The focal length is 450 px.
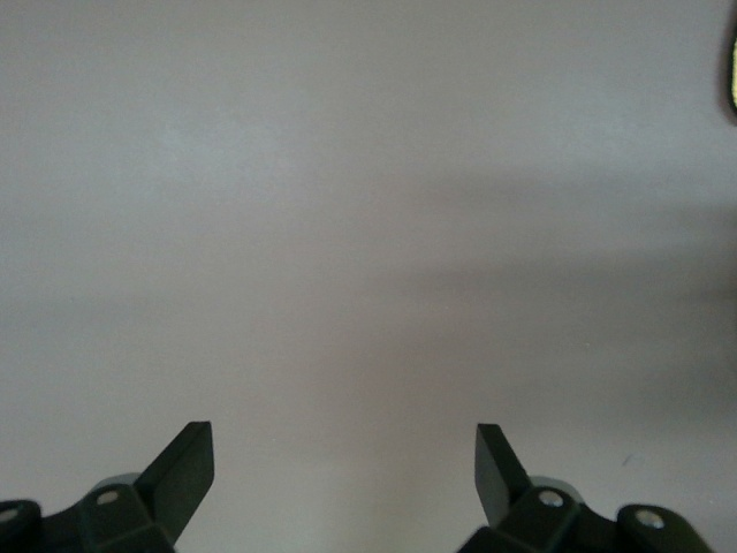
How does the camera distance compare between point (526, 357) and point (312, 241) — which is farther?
point (526, 357)

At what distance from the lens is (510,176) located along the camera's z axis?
49.0 centimetres

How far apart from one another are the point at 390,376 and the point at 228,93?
36.5 centimetres

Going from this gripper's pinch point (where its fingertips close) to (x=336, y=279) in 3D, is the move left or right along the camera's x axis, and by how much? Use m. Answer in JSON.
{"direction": "left", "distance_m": 0.030}

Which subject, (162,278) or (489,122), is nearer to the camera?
(489,122)

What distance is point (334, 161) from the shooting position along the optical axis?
482mm

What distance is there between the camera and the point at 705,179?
49.5 centimetres

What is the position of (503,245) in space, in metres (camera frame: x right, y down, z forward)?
(0.150, -0.040, 0.508)

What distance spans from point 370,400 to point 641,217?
0.38 meters

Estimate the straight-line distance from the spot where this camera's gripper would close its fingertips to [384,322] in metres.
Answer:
0.36

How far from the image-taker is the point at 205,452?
14.6 cm

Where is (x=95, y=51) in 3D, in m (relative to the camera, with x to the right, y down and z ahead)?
(-0.284, -0.236, 0.453)

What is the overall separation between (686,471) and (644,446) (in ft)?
0.24

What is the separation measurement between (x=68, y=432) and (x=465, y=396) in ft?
1.64

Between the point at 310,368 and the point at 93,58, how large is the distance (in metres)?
0.40

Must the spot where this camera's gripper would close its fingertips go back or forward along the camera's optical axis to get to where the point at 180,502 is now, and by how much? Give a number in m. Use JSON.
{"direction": "back", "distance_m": 0.038}

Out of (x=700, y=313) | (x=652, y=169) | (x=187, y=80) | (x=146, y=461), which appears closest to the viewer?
(x=187, y=80)

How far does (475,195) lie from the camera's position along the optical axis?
49.4 cm

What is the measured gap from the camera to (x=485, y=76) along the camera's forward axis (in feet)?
1.53

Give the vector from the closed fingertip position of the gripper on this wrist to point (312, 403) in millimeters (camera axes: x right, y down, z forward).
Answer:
(-63, 89, 387)

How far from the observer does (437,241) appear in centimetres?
50.5

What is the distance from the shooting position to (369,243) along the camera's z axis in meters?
0.50

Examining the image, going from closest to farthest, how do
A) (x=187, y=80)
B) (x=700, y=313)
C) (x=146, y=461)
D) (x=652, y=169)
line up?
(x=187, y=80) < (x=652, y=169) < (x=700, y=313) < (x=146, y=461)

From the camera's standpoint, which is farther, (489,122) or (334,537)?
(334,537)

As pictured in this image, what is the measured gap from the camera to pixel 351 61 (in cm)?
45.9

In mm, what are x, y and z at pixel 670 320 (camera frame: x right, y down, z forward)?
(361, 48, 534)

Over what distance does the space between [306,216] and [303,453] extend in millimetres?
301
